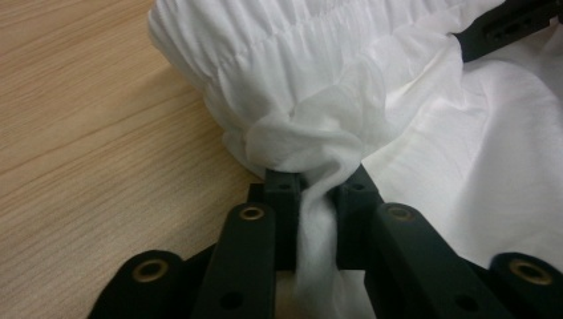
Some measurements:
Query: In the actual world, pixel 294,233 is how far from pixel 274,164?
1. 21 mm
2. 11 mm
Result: 1.
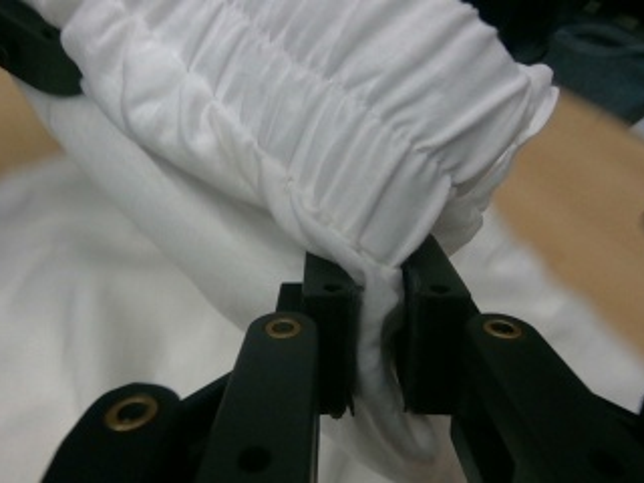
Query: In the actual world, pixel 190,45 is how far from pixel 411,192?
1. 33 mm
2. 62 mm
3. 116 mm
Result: 2.
